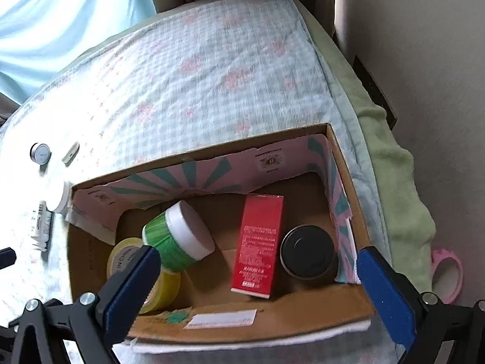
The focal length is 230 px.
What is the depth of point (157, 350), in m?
0.153
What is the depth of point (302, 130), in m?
0.200
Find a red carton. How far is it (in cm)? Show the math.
Position in the image: (259, 245)
Endpoints: (249, 295), (267, 194)
Apparent size = sqrt((267 - 249)**2 + (295 - 194)**2) = 103 px
Physical size ~ 10.5 cm
Distance = focal length * physical size / apparent size = 230 * 10.5 / 103 = 23.4 cm
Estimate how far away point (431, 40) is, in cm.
26.2
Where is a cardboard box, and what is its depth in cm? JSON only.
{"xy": [264, 334], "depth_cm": 14.6}
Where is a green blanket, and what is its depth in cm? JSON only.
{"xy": [397, 170], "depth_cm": 27.8}
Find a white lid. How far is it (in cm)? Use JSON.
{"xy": [178, 236], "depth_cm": 21.7}
